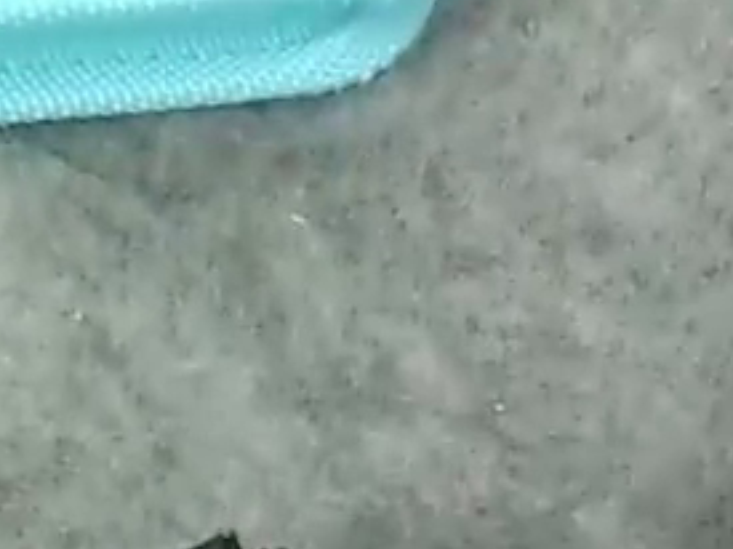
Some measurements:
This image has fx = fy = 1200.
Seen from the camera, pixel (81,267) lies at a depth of 14.9 cm.
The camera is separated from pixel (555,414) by 15.0 cm.
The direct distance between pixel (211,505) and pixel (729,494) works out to 6.4 cm.
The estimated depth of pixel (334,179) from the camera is 15.5 cm.
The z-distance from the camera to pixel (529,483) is 14.7 cm.
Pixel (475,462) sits 14.7 cm from the camera.
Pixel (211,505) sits 14.3 cm from the camera.
